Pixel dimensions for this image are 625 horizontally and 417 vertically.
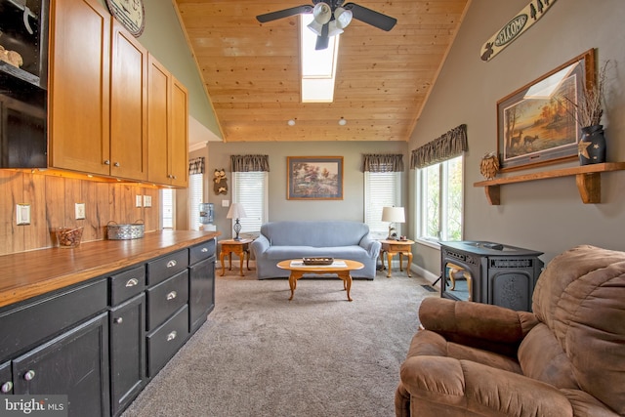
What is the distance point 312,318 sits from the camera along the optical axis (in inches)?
120

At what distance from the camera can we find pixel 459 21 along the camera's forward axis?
12.0 feet

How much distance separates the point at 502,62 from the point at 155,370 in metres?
4.07

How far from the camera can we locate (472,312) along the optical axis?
5.20 ft

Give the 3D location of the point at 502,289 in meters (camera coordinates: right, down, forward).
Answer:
(1.50, 0.64, 2.22)

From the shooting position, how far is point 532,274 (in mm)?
2242

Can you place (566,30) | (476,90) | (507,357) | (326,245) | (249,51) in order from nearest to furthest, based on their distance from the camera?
(507,357) → (566,30) → (476,90) → (249,51) → (326,245)

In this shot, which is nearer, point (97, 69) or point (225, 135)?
point (97, 69)

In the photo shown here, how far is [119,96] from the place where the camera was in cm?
202

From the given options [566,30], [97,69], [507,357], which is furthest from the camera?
[566,30]

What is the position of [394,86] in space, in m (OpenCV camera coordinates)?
(1.32, -1.97, 4.54)

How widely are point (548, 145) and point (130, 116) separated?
10.8 ft

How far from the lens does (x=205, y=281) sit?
2.79 m

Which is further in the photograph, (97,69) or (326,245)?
(326,245)

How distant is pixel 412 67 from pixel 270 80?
2.20 m

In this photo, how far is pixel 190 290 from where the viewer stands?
2459 millimetres

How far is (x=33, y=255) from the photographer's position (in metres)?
1.57

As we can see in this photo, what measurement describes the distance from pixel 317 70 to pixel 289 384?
4.79 meters

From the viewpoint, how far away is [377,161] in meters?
5.53

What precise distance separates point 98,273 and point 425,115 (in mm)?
4881

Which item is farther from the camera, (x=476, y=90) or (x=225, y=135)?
(x=225, y=135)

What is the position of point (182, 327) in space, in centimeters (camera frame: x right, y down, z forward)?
(-108, 98, 233)

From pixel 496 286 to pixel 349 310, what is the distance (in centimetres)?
160
